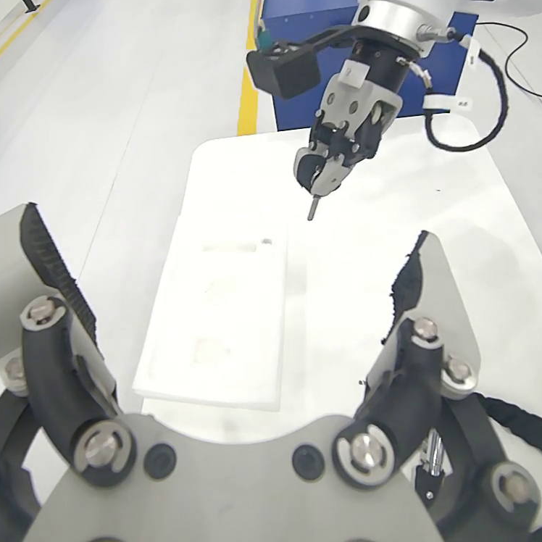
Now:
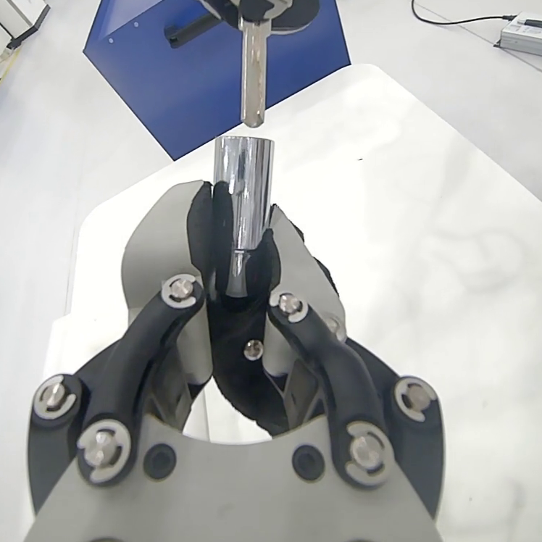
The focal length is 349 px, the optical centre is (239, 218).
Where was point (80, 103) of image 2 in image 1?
[162, 19]
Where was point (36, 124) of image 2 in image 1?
[113, 23]
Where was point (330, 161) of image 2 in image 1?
[416, 183]
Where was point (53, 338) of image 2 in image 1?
[178, 229]
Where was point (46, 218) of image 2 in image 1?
[104, 118]
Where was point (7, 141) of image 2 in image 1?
[79, 28]
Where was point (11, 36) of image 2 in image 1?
out of view
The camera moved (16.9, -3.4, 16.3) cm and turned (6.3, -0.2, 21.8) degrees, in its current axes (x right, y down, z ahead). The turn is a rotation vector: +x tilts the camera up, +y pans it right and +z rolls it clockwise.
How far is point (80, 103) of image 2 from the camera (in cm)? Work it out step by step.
Same point in image 1: (162, 19)
Lens distortion: small
Corrected for the turn = (162, 19) rotated by (-6.3, 0.2, -21.8) degrees = (109, 106)
Shift in x = 109 - 80 = 29 px
Pixels from centre = 109 - 239 = -130 px
Depth = (focal length * move right - pixels from centre * move ahead) / shift = (349 * 16.9 - (-130) * 16.3) / 29 = (5898.1 - (-2119)) / 29 = 8017.1 / 29 = 276.5 cm
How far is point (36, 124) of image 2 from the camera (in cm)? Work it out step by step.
Same point in image 1: (113, 23)
Lens distortion: small
Corrected for the turn = (113, 23) rotated by (-6.3, 0.2, -21.8) degrees = (66, 126)
Shift in x = 66 - 36 = 30 px
Pixels from centre = 66 - 239 = -173 px
Depth = (focal length * move right - pixels from centre * move ahead) / shift = (349 * 16.9 - (-173) * 16.3) / 30 = (5898.1 - (-2819.9)) / 30 = 8718 / 30 = 290.6 cm
